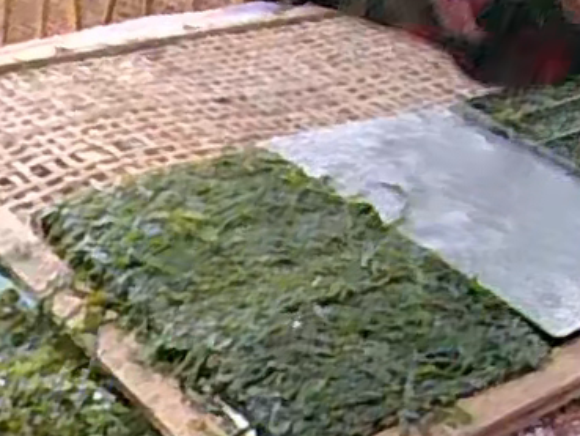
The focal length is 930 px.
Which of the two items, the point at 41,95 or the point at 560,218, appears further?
the point at 41,95

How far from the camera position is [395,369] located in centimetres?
62.0

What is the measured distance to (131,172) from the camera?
0.873m

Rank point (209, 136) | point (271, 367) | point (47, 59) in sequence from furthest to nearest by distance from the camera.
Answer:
point (47, 59), point (209, 136), point (271, 367)

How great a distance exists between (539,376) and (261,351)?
7.93 inches

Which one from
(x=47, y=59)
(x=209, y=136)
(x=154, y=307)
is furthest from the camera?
(x=47, y=59)

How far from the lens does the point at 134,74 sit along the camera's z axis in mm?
1136

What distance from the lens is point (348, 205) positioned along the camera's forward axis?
824 millimetres

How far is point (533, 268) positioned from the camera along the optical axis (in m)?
0.780

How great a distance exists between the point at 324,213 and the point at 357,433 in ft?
0.911

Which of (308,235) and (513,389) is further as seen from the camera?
(308,235)

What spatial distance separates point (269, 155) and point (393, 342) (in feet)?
1.005

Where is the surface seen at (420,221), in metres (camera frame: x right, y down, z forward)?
(0.118, 0.003, 0.830)

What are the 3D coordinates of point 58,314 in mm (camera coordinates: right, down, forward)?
(-166, 69, 673)

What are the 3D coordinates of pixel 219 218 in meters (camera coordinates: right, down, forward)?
(-0.059, 0.000, 0.776)

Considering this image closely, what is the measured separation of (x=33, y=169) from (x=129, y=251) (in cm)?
21.8

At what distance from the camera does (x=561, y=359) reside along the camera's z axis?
0.673 meters

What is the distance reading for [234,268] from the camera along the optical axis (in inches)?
28.06

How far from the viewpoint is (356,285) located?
71.1 centimetres

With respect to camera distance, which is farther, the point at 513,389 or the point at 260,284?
the point at 260,284

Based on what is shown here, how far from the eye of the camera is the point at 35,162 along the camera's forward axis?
0.901 meters

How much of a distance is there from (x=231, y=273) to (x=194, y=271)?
0.028m

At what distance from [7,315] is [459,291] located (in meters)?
0.361
